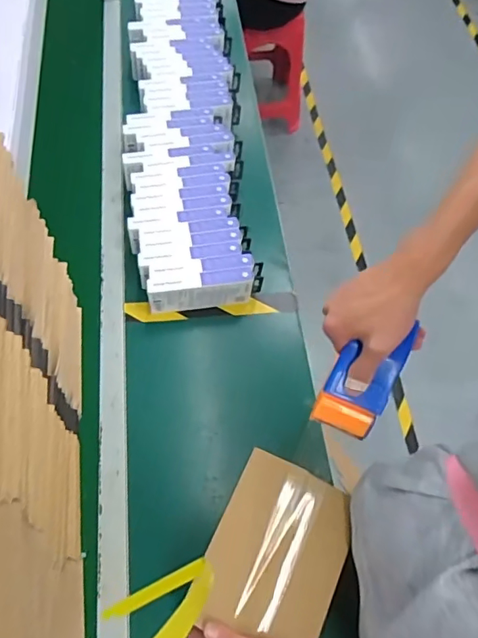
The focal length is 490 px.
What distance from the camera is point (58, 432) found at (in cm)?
22.2

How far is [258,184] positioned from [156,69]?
13.77 inches

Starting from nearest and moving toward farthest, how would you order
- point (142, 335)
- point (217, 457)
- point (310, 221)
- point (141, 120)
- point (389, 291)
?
point (389, 291) < point (217, 457) < point (142, 335) < point (141, 120) < point (310, 221)

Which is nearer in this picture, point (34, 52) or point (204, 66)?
point (34, 52)

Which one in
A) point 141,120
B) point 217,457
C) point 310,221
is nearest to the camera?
point 217,457

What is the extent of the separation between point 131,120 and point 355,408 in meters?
0.763

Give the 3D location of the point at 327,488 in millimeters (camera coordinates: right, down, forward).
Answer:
(96, 199, 584)

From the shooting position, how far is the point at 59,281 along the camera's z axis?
0.259 meters

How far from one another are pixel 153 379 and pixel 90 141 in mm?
1015

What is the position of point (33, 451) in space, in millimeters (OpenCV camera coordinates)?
(-83, 53, 185)

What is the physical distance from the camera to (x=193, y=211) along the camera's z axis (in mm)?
886

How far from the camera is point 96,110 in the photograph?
148.2 cm

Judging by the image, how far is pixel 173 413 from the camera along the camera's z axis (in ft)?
2.540

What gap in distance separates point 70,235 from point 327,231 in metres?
1.101

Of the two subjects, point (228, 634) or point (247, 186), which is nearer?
point (228, 634)

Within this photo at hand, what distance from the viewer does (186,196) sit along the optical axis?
2.955 feet

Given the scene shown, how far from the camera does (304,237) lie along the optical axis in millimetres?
2089

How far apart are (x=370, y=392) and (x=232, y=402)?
1.047 feet

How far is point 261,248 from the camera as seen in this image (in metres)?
0.947

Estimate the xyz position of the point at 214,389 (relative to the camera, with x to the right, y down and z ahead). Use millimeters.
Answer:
(-47, 117, 798)

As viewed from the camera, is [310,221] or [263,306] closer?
[263,306]

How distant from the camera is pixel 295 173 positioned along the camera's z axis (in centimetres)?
221.3

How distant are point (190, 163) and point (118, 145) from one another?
16.4 centimetres
